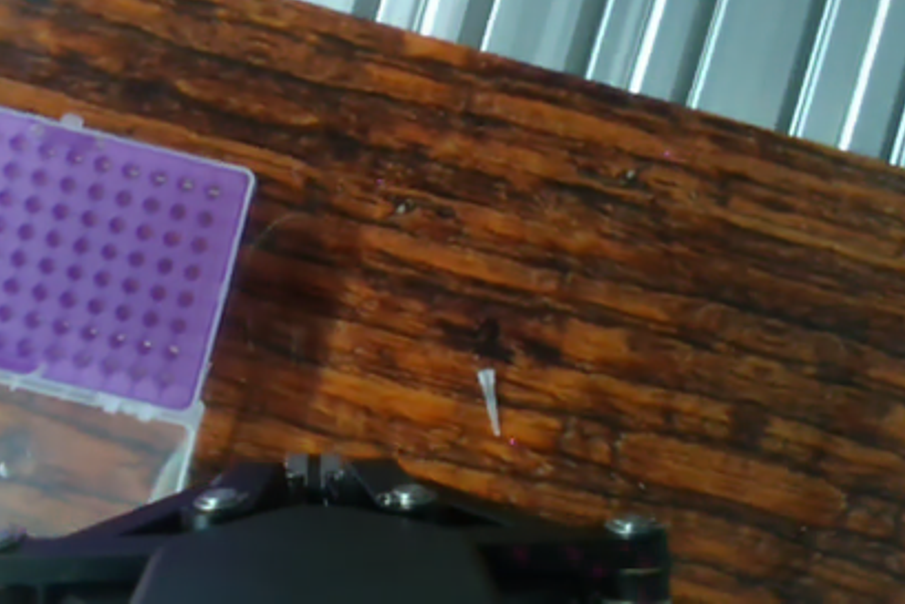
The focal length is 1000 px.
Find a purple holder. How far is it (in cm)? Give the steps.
Position in the image: (40, 235)
Edge pixels: (5, 370), (65, 124)
Apparent size = sqrt((65 - 5)^2 + (370 - 124)^2) = 253 px
Real size ≈ 8.0 cm
Depth = focal length * real size / apparent size = 1000 * 8.0 / 253 = 31.6 cm
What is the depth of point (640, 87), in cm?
36.7
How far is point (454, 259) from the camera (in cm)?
36.5
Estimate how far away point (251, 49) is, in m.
0.36
